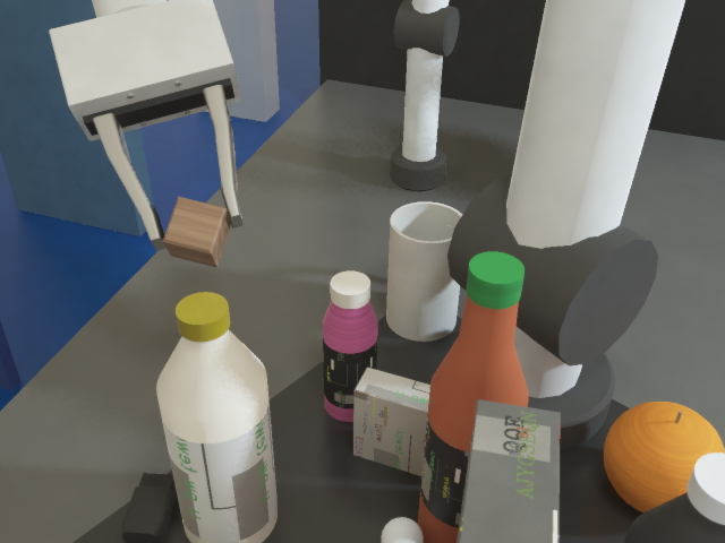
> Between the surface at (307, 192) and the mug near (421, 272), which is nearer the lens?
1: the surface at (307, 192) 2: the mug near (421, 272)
2
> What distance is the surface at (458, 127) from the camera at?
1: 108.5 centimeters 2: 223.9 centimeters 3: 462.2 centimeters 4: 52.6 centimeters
1
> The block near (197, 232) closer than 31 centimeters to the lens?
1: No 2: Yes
1
